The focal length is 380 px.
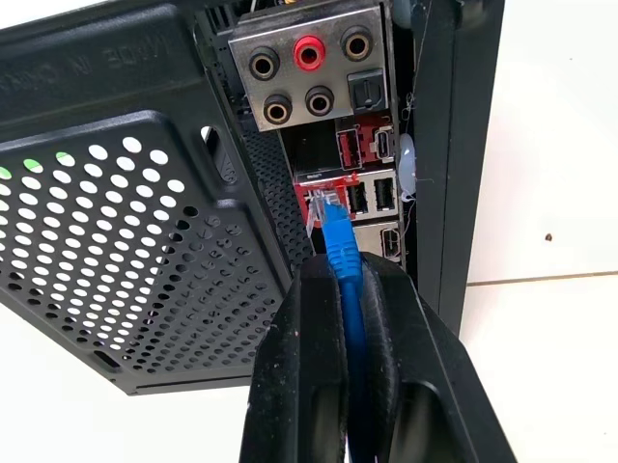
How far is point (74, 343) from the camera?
17.8 cm

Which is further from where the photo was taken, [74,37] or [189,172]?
[189,172]

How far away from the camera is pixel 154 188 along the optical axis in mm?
118

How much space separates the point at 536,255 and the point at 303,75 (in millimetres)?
194

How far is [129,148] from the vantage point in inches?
4.21

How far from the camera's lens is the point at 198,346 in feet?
0.622

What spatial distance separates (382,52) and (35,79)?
8.8 cm

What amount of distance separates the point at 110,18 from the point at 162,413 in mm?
203

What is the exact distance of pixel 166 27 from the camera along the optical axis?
88 millimetres

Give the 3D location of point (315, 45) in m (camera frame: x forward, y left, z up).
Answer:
(0.092, -0.003, 0.045)

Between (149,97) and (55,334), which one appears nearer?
(149,97)

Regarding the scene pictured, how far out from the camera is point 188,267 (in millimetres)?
146

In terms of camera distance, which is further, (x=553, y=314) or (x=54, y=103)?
(x=553, y=314)

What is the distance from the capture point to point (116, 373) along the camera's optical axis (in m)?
0.202

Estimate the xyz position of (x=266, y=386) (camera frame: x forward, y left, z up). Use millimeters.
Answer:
(60, 6, -24)

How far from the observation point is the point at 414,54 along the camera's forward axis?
95 mm

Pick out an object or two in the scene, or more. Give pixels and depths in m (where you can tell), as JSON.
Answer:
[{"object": "blue ethernet cable", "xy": [340, 247]}, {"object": "red-framed port", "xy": [313, 196], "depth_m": 0.124}]

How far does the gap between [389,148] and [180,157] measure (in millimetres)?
61
